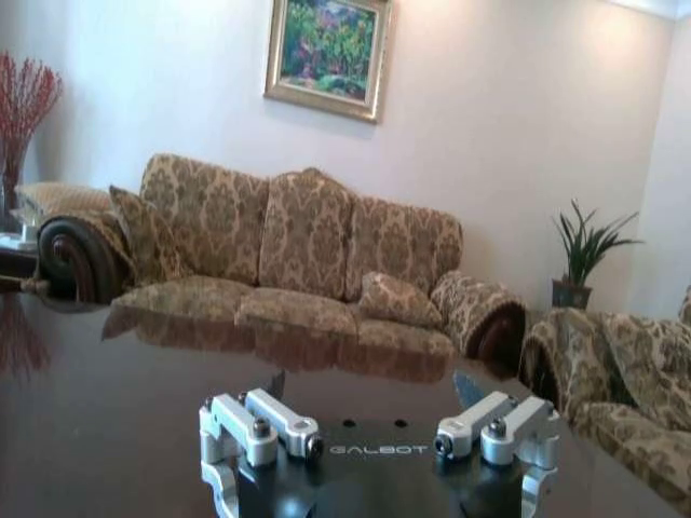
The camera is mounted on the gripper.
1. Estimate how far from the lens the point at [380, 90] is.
249.5 cm
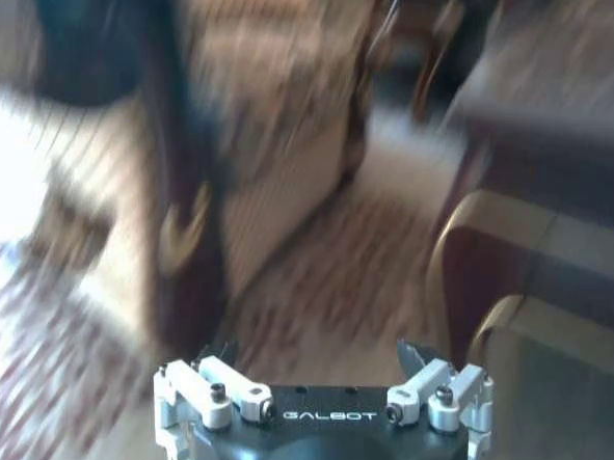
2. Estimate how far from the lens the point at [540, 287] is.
43.9 cm
